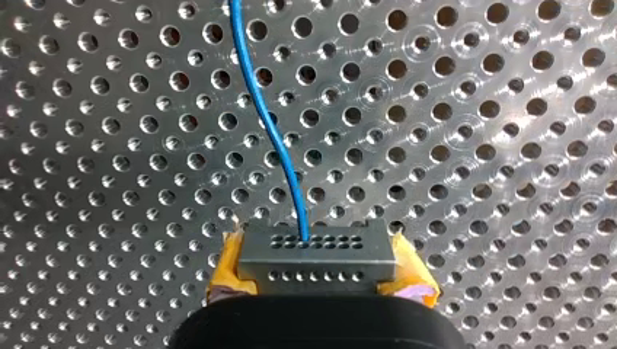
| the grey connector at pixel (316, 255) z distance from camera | 11.6 cm |
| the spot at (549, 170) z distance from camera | 20.6 cm |
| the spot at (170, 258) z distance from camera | 25.1 cm |
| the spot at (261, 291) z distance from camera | 11.8 cm |
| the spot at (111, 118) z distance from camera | 22.0 cm |
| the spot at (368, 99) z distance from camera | 20.1 cm |
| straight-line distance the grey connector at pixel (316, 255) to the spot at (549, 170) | 14.5 cm |
